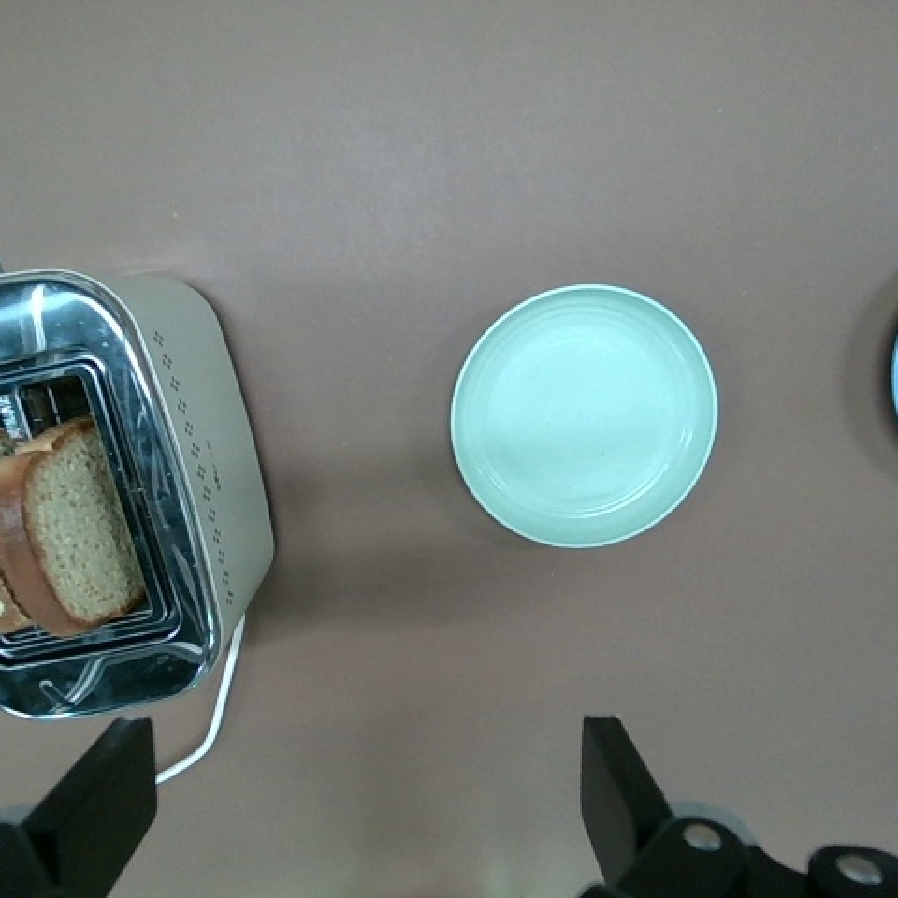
> Say the toaster is blown leftward. Does it drift toward the edge or the middle of the image?
A) the edge B) the middle
A)
> If you pull the toaster toward the centre of the photo, on which side of it are you, right or left?
A) left B) right
B)
